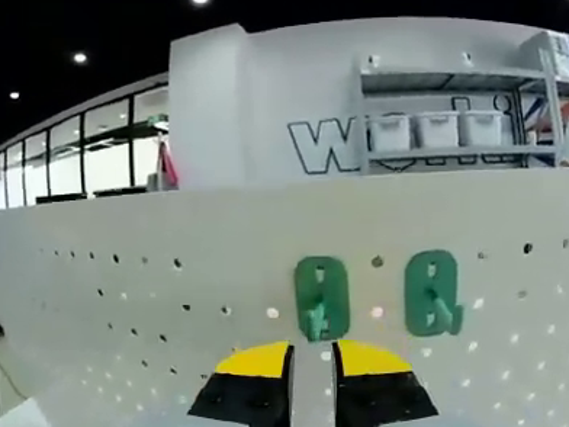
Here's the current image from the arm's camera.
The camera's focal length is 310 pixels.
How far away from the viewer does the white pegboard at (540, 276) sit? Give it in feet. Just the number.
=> 0.4
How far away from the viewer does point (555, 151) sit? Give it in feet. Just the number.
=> 5.0
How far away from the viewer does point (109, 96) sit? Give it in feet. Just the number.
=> 11.6
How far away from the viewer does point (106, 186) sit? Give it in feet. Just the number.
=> 12.0
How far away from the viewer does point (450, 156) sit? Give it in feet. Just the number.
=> 7.2
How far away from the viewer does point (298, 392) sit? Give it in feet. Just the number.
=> 0.5
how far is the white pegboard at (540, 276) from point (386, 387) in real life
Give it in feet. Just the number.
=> 0.4
